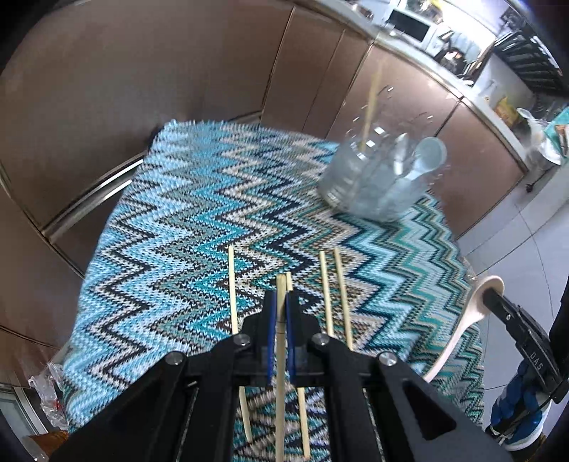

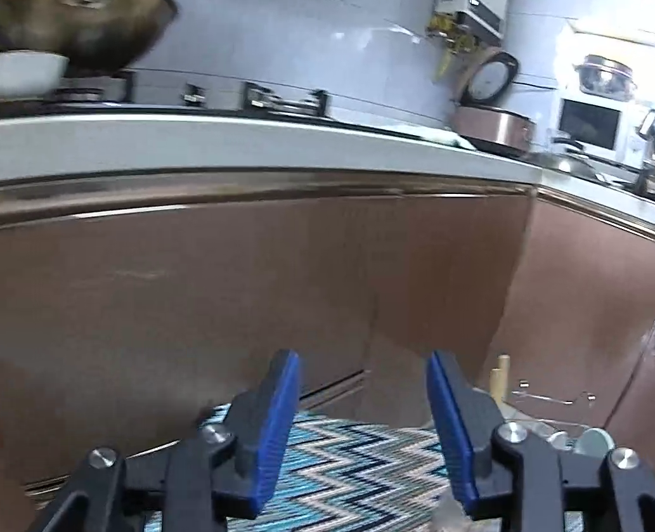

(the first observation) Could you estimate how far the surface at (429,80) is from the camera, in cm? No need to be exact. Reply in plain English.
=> Looks like 56 centimeters.
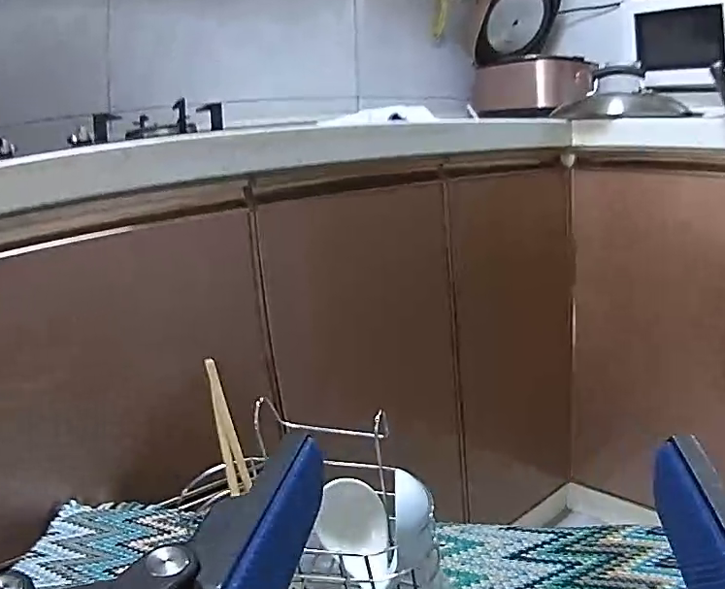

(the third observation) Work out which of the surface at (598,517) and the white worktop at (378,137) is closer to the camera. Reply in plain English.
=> Should be the white worktop at (378,137).
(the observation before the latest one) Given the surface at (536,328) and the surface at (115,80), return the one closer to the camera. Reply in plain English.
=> The surface at (115,80) is nearer the lens.
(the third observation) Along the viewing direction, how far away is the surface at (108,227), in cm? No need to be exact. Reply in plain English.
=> 55 centimeters, roughly.
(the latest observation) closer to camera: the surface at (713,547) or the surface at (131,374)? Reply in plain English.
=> The surface at (713,547) is the nearer one.
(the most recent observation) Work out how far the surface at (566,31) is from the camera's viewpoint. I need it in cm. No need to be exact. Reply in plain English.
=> Its depth is about 150 centimeters.
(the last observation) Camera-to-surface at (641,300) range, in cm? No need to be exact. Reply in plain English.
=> The camera is 93 centimeters from the surface at (641,300).
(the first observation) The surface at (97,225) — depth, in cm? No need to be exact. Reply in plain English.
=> That's 30 centimeters.
